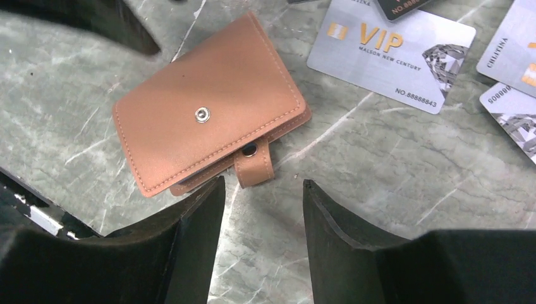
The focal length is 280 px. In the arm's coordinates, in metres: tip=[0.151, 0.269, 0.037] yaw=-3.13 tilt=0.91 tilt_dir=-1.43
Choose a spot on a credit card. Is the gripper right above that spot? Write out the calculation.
Credit card: at (392, 53)
Spot straight below the gripper: (269, 182)
Error right in the picture: about 0.074 m
Error up in the picture: about 0.077 m
Picture right, in the arm's axes = (cos(yaw), sin(yaw)) = (cos(-3.13), sin(-3.13)) = (-1.000, -0.012)
Picture up, in the arm's axes = (-sin(yaw), cos(yaw)) = (0.012, -1.000)
Move = error right * picture right + error up * picture up = 0.074 * (-1.000, -0.012) + 0.077 * (0.012, -1.000) = (-0.073, -0.078) m
Goal = tip + move = (0.151, 0.269) + (-0.073, -0.078) = (0.078, 0.191) m
Distance to move = sqrt((-0.073)^2 + (-0.078)^2) = 0.107 m
Lined up (within 0.02 m)? 0.107 >= 0.02, so no
